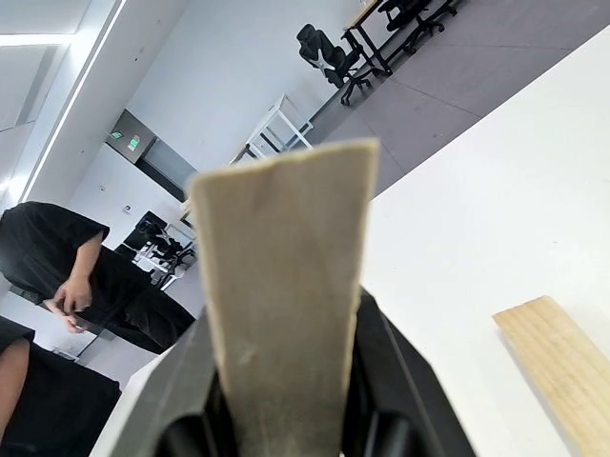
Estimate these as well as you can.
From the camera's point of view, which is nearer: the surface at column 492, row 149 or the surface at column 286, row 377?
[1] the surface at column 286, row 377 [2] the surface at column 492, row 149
[1]

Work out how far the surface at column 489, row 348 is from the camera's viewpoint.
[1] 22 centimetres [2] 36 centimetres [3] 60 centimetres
[1]

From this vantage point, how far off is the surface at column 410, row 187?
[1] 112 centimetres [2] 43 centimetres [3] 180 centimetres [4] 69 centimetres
[2]

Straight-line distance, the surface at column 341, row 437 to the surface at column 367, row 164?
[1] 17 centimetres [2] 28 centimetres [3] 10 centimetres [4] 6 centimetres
[4]

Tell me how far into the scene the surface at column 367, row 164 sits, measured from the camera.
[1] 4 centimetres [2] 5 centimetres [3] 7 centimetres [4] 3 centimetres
[2]

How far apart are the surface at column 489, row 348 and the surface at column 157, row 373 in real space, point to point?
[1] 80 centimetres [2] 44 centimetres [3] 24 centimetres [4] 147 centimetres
[3]

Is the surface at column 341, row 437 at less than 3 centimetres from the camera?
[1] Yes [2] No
[2]

